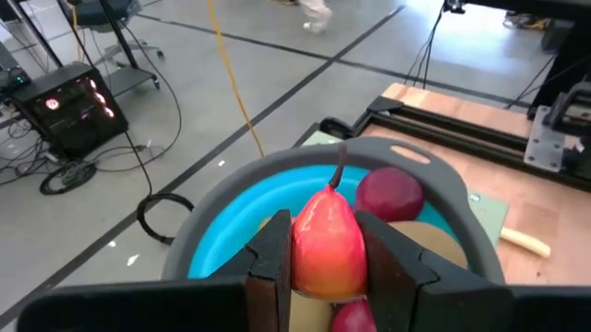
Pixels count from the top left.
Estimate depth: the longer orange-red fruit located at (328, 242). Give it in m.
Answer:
about 0.090 m
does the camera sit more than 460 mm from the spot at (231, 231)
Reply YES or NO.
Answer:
NO
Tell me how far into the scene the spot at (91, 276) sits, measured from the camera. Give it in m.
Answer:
about 1.395 m
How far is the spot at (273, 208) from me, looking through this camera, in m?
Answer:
about 0.254 m
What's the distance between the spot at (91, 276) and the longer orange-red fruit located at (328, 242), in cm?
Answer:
about 170.4 cm
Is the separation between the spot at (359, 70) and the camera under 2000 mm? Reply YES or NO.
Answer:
NO
